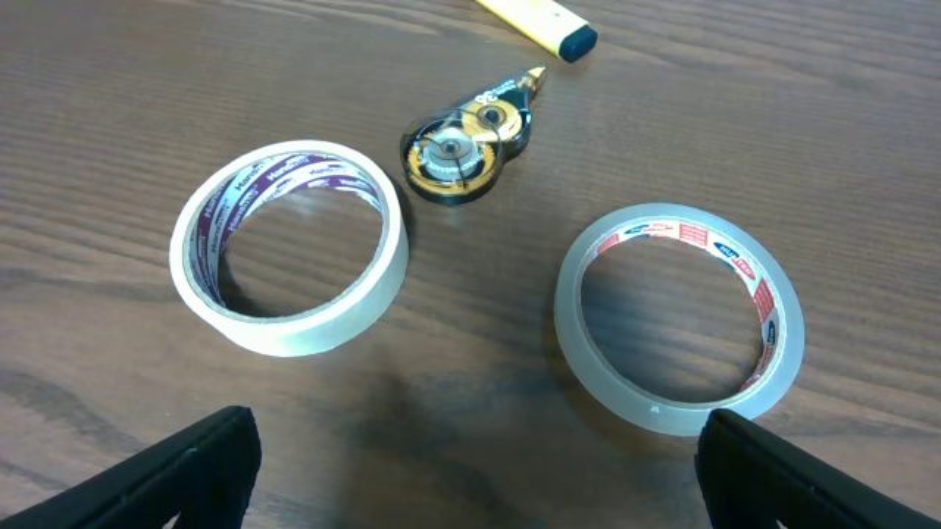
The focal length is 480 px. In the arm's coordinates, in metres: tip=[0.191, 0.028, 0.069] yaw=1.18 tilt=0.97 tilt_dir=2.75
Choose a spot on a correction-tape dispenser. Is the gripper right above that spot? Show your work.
Correction-tape dispenser: pixel (463, 140)
Spot straight below the gripper: (471, 476)
Error right in the image ≈ -0.004 m
Error up in the image ≈ 0.142 m
Image right, in the arm's axes = (cos(yaw), sin(yaw)) = (cos(1.18), sin(1.18)) = (0.381, 0.925)
Image up, in the arm's axes = (-sin(yaw), cos(yaw)) = (-0.925, 0.381)
Move = error right · image right + error up · image up = -0.004 · (0.381, 0.925) + 0.142 · (-0.925, 0.381) = (-0.133, 0.050) m
Target = tip + move = (0.191, 0.028) + (-0.133, 0.050) = (0.058, 0.078) m
Distance to move = √((-0.133)² + 0.050²) = 0.142 m
Lined up (within 0.02 m)? 0.142 ≥ 0.02, so no
